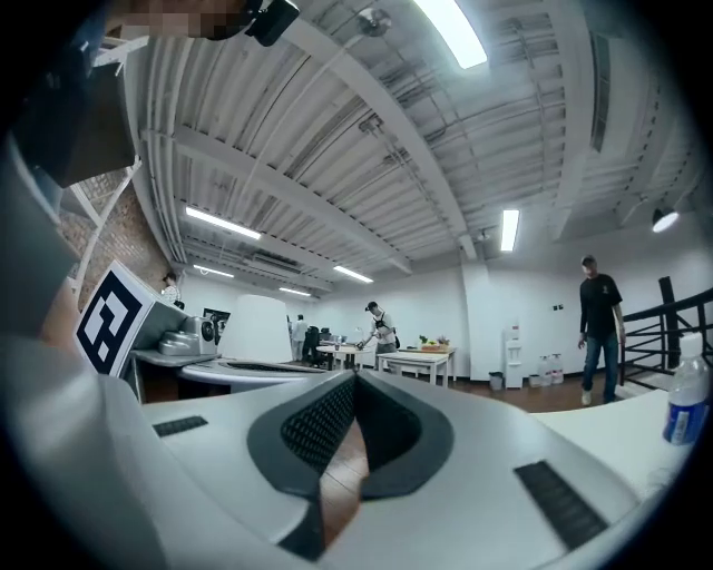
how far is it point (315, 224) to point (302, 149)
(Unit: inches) around 57.4in
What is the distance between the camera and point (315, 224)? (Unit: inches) around 116.9in
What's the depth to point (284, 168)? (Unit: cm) around 181.0cm
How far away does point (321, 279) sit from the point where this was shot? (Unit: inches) around 229.3in
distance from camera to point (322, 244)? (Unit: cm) around 367.0cm
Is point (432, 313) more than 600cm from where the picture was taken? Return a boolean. false
